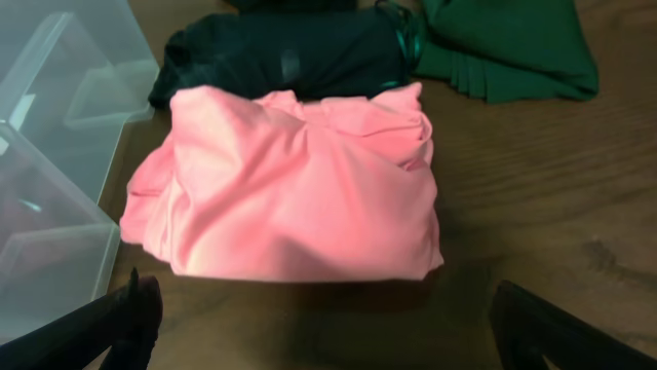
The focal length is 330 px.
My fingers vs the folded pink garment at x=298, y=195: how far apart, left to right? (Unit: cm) 1.2 centimetres to the left to line up with the folded pink garment at x=298, y=195.
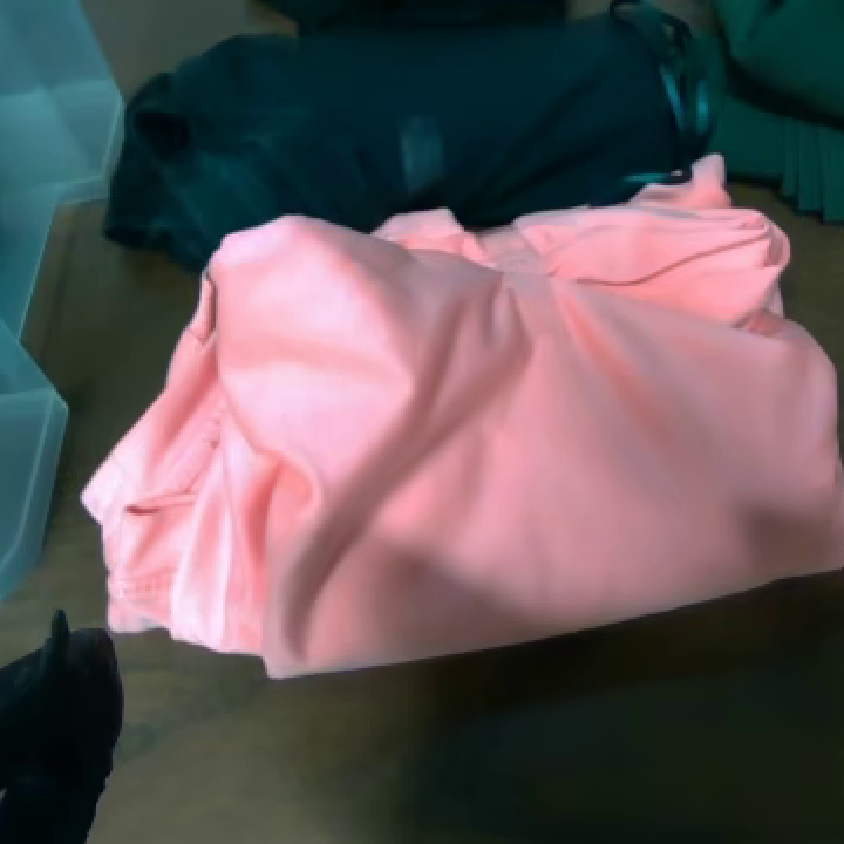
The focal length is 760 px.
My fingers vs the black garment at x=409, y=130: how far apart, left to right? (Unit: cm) 2.9 centimetres to the left to line up with the black garment at x=409, y=130.
